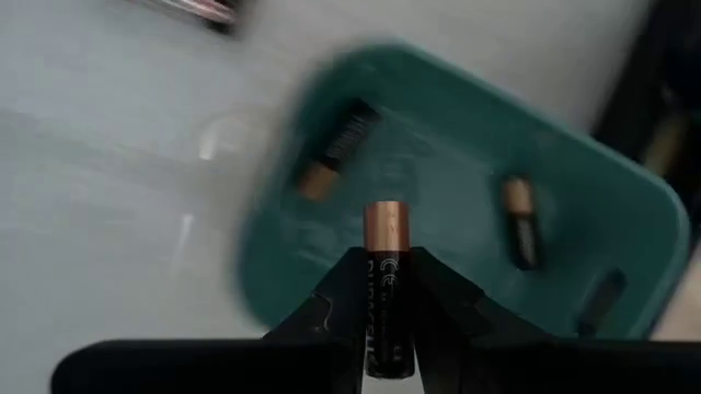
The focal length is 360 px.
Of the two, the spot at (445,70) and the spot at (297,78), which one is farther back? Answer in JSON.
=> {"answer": "spot at (297,78)"}
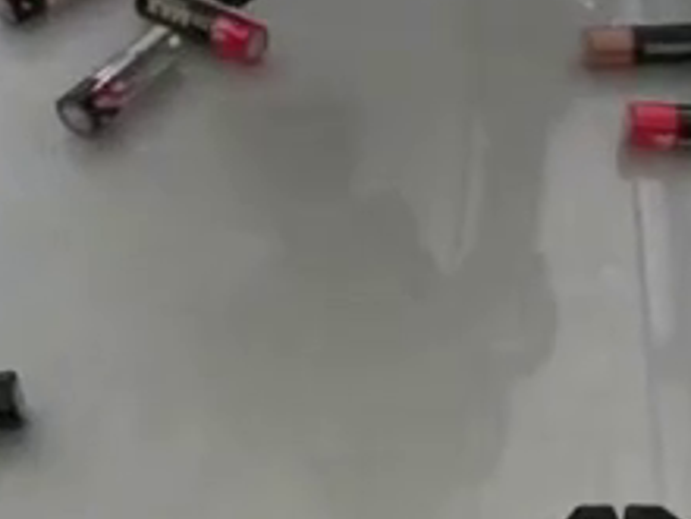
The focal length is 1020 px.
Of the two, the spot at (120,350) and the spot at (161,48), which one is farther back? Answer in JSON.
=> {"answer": "spot at (161,48)"}
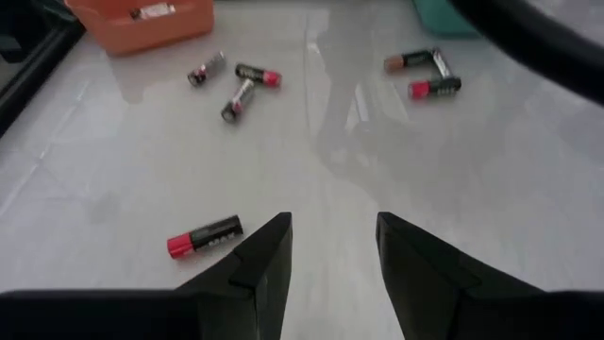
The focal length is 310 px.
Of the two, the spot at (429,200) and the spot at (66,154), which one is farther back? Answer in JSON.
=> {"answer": "spot at (66,154)"}
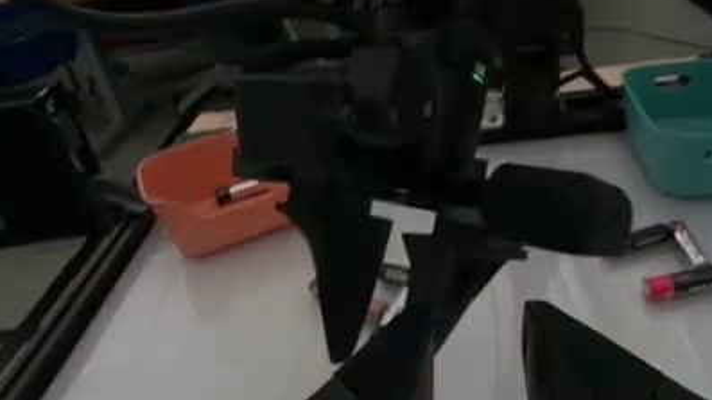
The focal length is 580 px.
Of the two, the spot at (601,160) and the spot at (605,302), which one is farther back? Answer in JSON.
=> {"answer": "spot at (601,160)"}
